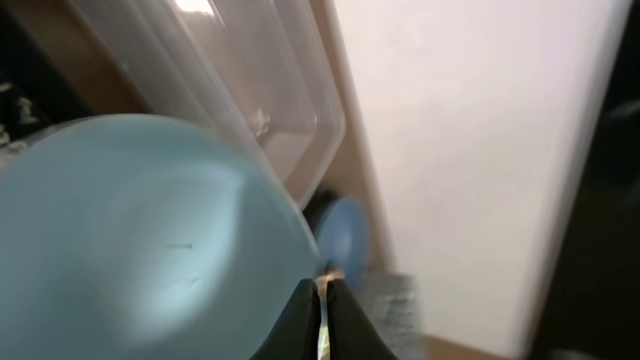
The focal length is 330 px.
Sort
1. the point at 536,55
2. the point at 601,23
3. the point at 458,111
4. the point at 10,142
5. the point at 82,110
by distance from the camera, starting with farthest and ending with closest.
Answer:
the point at 458,111 → the point at 536,55 → the point at 601,23 → the point at 82,110 → the point at 10,142

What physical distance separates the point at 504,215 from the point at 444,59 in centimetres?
35.7

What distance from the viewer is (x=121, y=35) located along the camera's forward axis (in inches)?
9.41

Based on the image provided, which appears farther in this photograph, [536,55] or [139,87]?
[536,55]

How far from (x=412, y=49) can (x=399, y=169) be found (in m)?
0.257

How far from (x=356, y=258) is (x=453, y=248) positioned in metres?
0.333

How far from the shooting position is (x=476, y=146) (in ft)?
1.885

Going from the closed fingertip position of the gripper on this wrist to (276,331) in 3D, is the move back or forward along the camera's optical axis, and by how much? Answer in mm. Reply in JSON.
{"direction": "back", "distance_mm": 32}

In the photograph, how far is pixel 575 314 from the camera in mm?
791

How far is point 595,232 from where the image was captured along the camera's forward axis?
1.987 ft

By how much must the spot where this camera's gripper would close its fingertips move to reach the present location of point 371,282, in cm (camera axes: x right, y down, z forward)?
(11.4, 20.1, 65.2)

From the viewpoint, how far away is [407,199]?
0.737 metres

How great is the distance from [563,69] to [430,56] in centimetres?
17.9

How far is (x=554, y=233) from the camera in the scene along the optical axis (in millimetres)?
641

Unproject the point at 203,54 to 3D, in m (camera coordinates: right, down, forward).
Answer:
(-0.113, -0.120, 0.307)

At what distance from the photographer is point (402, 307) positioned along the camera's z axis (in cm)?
69.3

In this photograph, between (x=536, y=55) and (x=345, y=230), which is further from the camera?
(x=345, y=230)

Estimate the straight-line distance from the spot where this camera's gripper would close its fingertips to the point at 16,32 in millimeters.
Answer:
235

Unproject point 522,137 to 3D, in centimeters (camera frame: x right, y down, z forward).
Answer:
(33.0, -7.1, 53.1)

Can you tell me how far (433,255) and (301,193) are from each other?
2.098ft

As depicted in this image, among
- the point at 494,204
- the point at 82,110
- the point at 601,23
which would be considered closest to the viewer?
the point at 82,110

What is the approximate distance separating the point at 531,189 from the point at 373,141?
11.97 inches

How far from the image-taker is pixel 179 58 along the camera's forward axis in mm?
285

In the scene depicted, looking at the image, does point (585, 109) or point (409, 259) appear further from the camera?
point (409, 259)

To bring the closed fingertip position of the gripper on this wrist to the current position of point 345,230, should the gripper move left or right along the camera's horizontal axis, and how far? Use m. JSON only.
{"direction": "right", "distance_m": 0.041}

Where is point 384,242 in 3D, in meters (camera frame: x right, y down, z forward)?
(0.166, 0.166, 0.873)

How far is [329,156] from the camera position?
34.4cm
